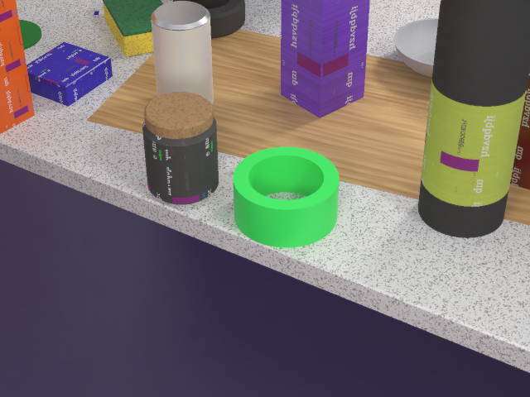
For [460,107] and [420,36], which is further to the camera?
[420,36]

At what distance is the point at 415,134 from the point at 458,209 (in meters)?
0.188

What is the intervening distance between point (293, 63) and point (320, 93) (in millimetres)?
50

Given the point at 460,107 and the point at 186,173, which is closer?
the point at 460,107

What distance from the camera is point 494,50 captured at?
906 mm

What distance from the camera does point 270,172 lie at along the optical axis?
3.540 feet

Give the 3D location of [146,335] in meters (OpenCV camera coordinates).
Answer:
(-0.229, 0.265, 2.004)

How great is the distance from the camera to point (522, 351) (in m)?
0.921

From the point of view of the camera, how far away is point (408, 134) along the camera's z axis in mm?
1183

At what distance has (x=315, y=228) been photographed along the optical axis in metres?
1.022

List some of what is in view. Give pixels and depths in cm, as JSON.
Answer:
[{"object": "jar", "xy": [180, 148], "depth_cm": 103.2}, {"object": "sponge", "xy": [131, 24], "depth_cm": 132.1}]

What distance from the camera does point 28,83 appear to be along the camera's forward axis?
119.2 centimetres

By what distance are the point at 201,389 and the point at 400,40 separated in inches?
33.64

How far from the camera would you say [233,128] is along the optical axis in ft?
3.918

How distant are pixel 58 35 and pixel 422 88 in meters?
0.486

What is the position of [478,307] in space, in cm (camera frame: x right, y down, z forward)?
(19.7, 10.1, 95.8)

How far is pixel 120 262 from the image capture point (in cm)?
217.4
